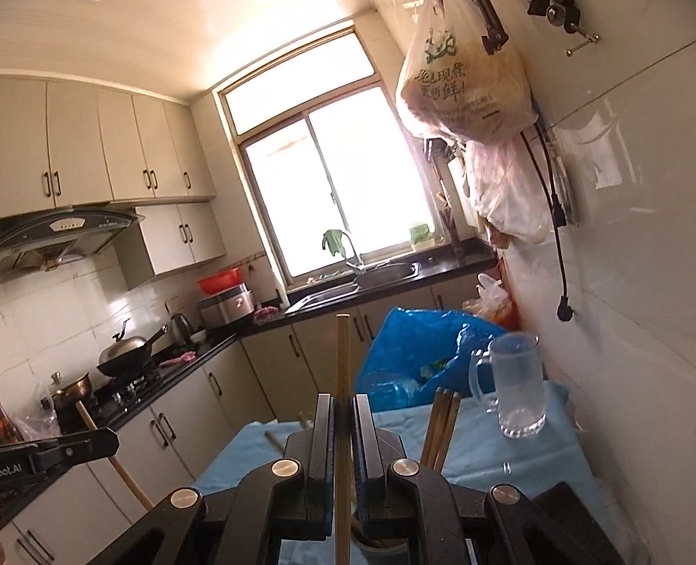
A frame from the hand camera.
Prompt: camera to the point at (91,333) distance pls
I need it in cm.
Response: 133.4 centimeters

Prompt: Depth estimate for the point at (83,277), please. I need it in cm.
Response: 136.6 centimeters

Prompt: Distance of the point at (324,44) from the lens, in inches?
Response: 74.6 inches

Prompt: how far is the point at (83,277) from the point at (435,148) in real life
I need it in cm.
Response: 198.8 centimeters

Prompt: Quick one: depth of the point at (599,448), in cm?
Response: 44.8 centimeters

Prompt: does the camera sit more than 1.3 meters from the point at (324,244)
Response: yes

